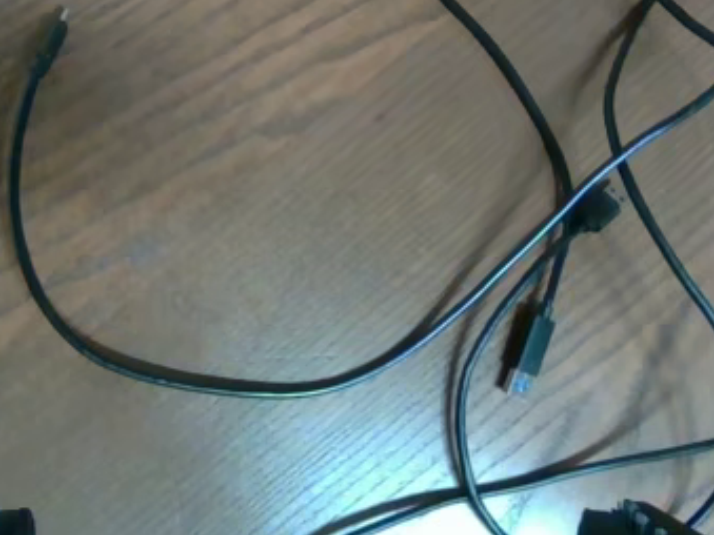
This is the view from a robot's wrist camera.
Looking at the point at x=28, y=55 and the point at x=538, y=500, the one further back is the point at x=538, y=500.
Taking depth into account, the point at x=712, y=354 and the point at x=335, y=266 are 19.9 centimetres apart.
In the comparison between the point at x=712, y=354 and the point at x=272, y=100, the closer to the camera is the point at x=272, y=100.
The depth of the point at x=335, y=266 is 30.7 centimetres.
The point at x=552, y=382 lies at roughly 33.0 centimetres from the camera.
